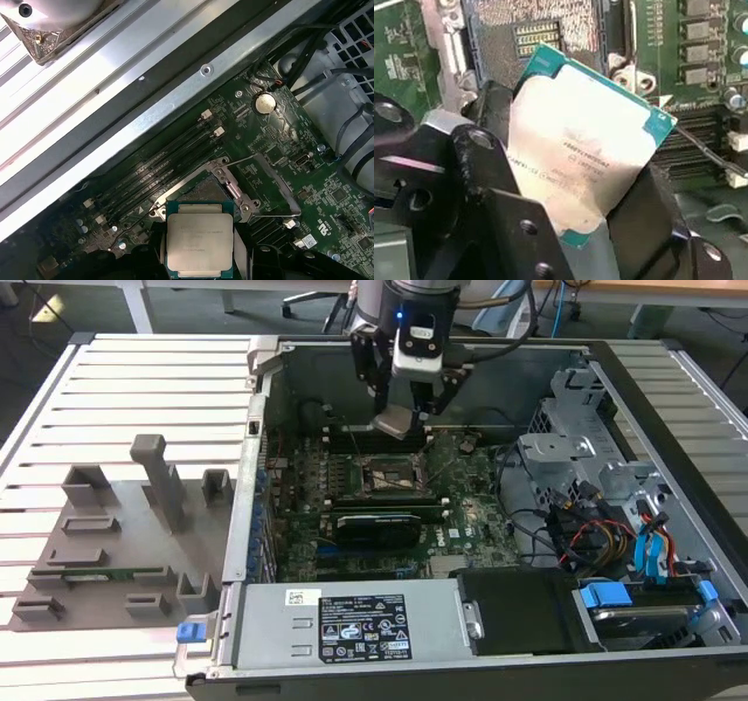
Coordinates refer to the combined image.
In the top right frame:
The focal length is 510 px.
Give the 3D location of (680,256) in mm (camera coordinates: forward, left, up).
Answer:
(119, -28, -27)

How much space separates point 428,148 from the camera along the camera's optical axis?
0.109 meters

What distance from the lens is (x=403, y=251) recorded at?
0.256m

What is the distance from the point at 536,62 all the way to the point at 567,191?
0.129 ft

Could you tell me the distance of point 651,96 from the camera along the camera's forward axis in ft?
0.810

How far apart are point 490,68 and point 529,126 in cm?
9.6

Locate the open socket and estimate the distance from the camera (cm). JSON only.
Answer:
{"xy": [534, 21], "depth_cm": 22.4}

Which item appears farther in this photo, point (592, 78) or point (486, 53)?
point (486, 53)

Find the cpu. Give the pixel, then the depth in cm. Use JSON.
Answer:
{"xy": [574, 152], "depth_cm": 14.5}

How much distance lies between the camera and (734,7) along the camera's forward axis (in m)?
0.232

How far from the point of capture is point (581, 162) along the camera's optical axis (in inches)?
5.76

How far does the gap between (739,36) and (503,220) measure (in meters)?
0.189

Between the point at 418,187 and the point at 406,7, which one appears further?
the point at 406,7

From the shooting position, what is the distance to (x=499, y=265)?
0.077 metres

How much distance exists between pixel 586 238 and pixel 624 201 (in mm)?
18

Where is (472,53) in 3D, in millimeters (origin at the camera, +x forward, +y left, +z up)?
(225, 39, 38)

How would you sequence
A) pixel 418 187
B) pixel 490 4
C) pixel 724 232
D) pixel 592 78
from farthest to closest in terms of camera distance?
1. pixel 724 232
2. pixel 490 4
3. pixel 592 78
4. pixel 418 187

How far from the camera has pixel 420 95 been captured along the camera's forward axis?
0.771ft

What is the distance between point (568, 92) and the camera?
138 mm
